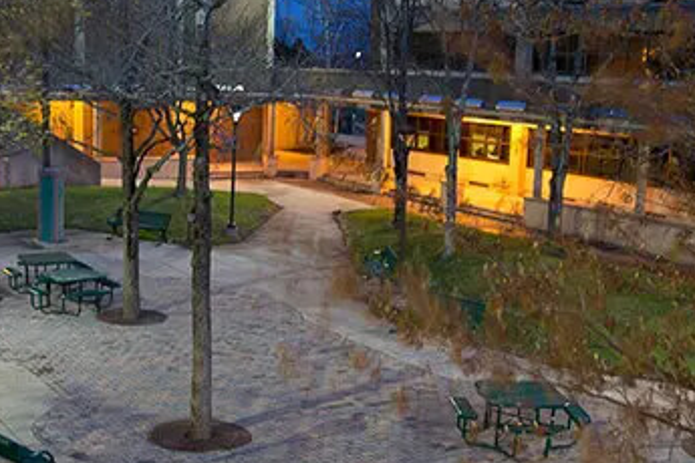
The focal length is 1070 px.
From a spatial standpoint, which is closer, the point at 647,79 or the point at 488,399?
the point at 647,79

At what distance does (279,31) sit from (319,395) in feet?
113

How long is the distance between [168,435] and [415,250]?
42.1 ft

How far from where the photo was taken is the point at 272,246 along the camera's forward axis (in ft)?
85.7

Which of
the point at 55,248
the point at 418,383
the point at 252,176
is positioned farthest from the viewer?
the point at 252,176

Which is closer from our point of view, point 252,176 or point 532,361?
point 532,361

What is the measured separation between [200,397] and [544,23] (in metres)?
6.88

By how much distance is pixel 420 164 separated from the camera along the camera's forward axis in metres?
41.7

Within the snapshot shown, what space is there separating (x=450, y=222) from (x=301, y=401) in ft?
33.8

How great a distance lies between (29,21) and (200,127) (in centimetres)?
1093

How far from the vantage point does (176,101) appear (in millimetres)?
15084

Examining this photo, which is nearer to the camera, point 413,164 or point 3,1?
point 3,1

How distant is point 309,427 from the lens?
13.4 meters

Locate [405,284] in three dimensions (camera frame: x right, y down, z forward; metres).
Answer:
(0.36, 0.33, 6.78)

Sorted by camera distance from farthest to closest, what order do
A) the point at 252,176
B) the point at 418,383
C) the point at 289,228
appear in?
the point at 252,176
the point at 289,228
the point at 418,383

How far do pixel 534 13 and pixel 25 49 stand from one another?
10.8 meters

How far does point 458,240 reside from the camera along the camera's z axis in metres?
25.1

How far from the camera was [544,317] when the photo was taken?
656 centimetres

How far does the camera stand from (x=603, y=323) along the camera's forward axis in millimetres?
6550

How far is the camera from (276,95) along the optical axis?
17984 mm

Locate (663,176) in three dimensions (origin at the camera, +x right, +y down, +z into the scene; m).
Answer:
(2.43, -0.43, 8.54)

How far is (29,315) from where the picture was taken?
1843cm

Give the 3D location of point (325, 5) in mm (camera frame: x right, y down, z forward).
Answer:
(-589, -5760, 27129)
